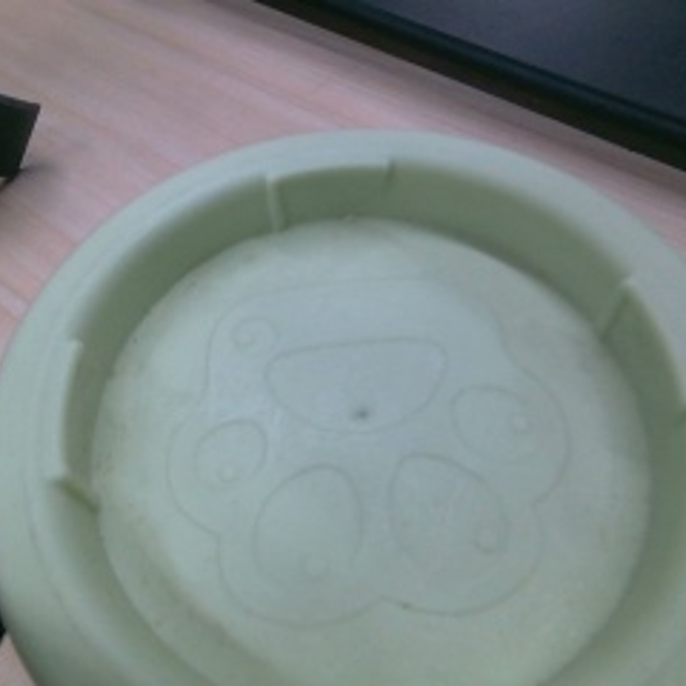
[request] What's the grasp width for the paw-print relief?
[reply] My estimate is 4.0 cm.
